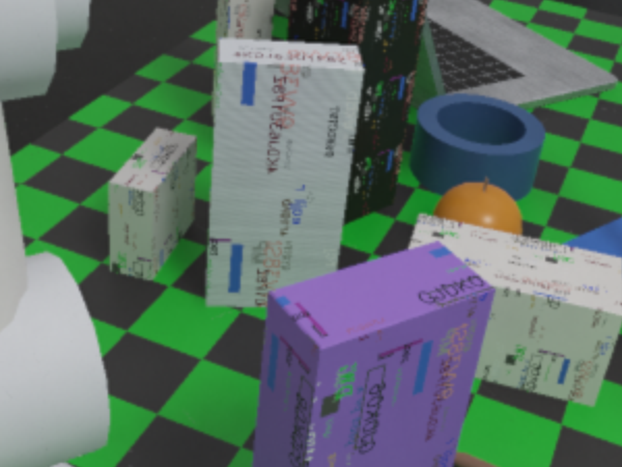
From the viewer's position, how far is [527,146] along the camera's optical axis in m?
0.806

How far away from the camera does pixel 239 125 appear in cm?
59.6

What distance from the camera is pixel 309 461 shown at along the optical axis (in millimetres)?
407

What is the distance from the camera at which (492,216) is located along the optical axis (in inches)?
27.60

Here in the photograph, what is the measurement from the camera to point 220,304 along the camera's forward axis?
0.672 meters

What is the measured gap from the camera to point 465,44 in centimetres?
106.2

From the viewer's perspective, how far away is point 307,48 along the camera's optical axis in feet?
1.960

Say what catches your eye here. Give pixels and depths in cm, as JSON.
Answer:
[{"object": "box", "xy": [540, 308], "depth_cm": 59.8}]

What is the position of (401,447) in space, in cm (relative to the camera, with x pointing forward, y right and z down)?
(43.9, 4.0, 9.3)

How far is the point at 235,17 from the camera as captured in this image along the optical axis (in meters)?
0.762
